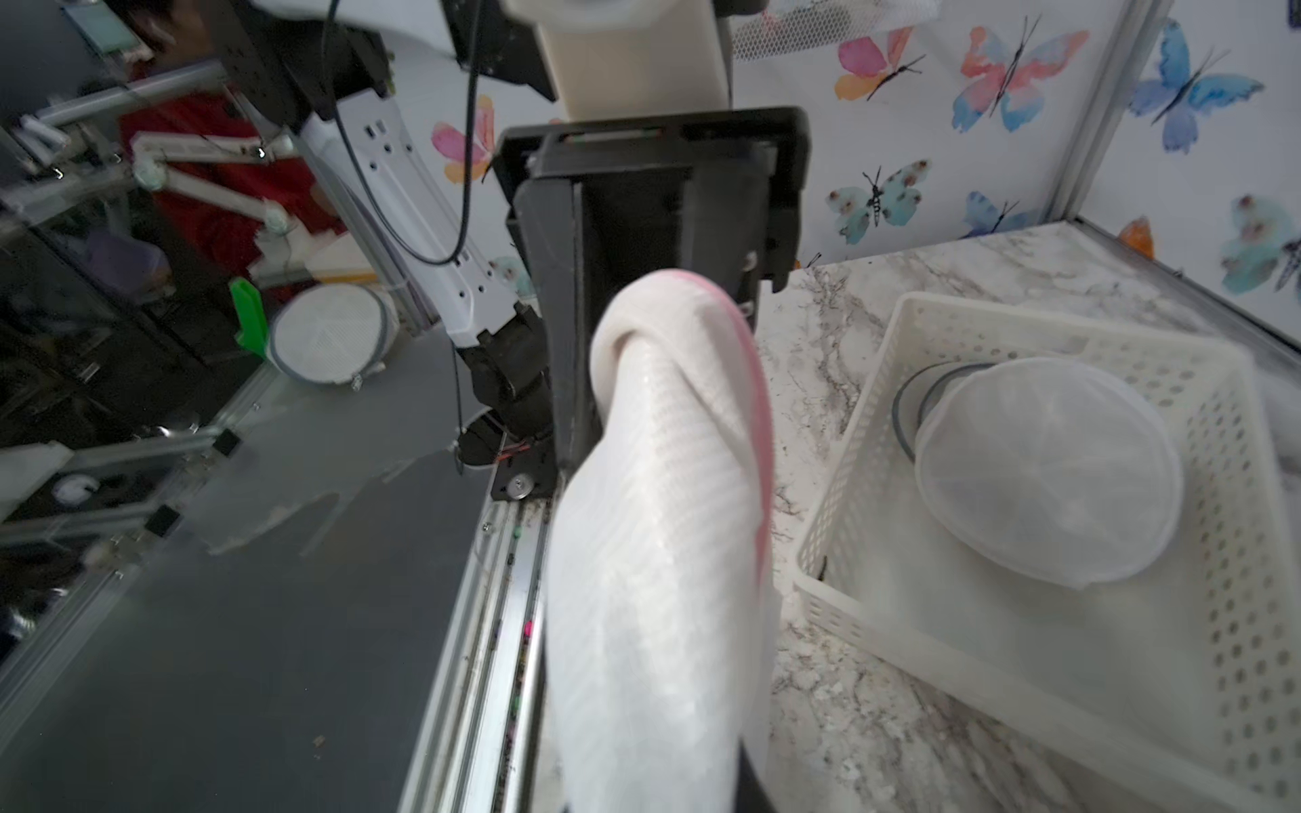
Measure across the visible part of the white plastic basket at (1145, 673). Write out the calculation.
Real size: about 33.2 cm
Edges: (1039, 740), (1107, 323)
Size in the image = sqrt((1107 - 1039)^2 + (740 - 323)^2) = 423 px
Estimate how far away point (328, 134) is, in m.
0.329
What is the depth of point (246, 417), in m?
0.701
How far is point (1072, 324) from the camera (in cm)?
41.4
